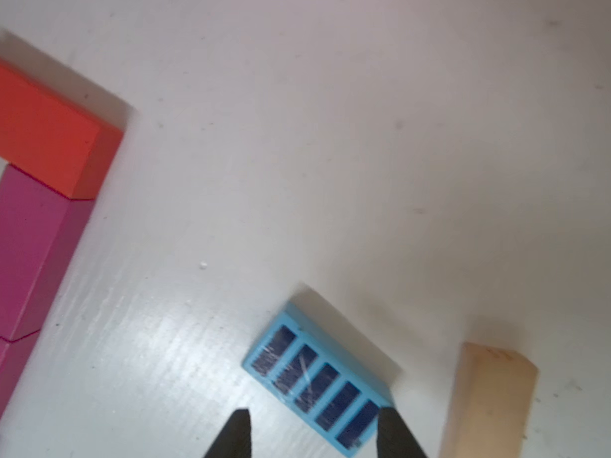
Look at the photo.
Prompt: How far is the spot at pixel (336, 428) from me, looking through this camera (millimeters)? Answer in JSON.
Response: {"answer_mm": 136}

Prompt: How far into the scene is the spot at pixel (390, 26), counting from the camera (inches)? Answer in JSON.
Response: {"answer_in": 5.5}

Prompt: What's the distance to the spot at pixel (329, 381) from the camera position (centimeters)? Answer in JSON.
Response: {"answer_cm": 13.5}

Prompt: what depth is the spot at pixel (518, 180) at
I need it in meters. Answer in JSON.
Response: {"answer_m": 0.143}

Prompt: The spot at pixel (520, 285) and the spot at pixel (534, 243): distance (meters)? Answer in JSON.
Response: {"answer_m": 0.018}

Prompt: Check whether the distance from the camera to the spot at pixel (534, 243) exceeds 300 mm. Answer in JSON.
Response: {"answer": false}

